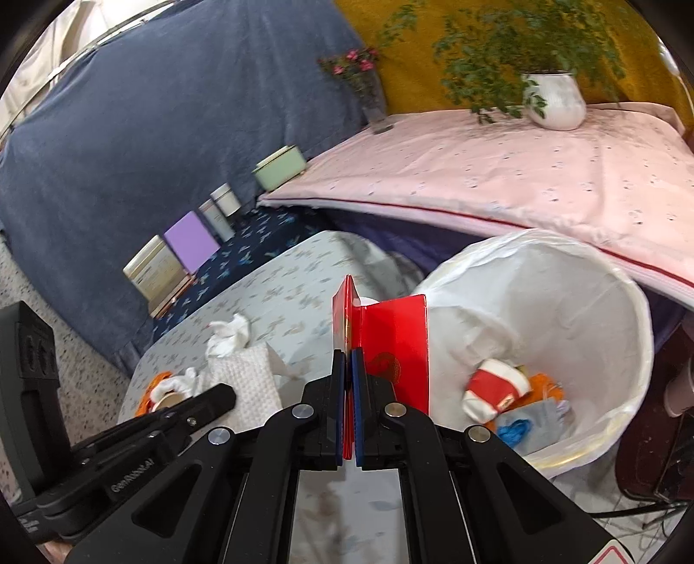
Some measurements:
- So is point (538, 337) further from the camera than 30 inches, would you say? (Y/N)
- N.
- What's the camera depth reading for point (310, 481)? Roughly is fine. Tell me briefly.
- The distance between the lens and point (310, 481) is 7 inches.
- Estimate how far from the lens point (215, 221) is. Roughly is fine. Tell me briefly.
- From the viewpoint of this photo, point (215, 221) is 38 inches away.
- Could you estimate how far point (488, 315) is from the camera? Roughly is fine. Tell me briefly.
- Point (488, 315) lies at roughly 11 inches from the camera.
- How much distance separates the camera from point (143, 386)? Roughly is fine. Tell me briefly.
- Relative to the camera, point (143, 386) sits at a depth of 18 inches.
- What's the camera's distance to point (227, 330)? Roughly is fine. Tell me briefly.
- Measured from the camera, point (227, 330) is 15 inches away.
- Taking 20 inches as the threshold, is point (456, 212) beyond it from the camera? (Y/N)
- N.
